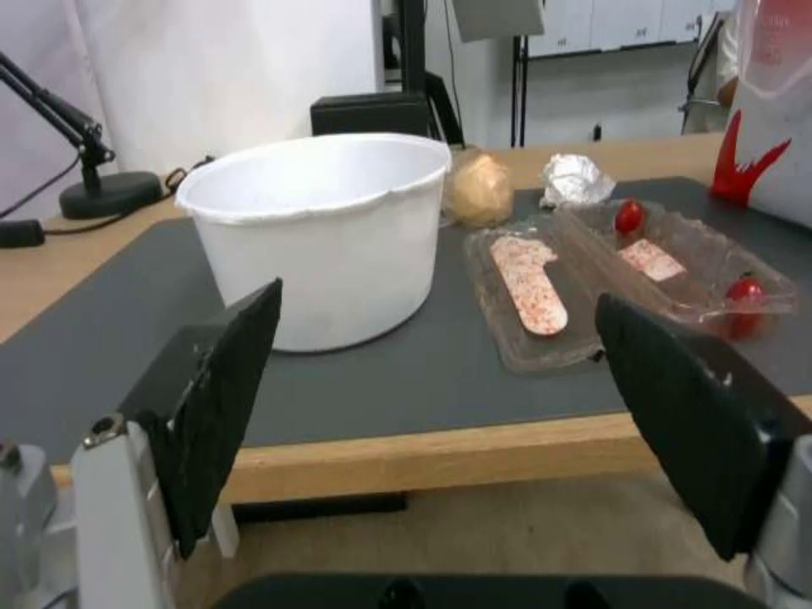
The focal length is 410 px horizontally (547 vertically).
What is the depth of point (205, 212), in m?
0.27
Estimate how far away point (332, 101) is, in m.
0.73
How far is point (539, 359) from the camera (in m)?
0.29
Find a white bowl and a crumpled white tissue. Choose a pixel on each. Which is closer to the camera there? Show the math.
White bowl: at (326, 229), depth ≈ 26.7 cm
Crumpled white tissue: at (576, 179), depth ≈ 51.4 cm
Compare the depths: 26.7 < 51.4
Answer: white bowl
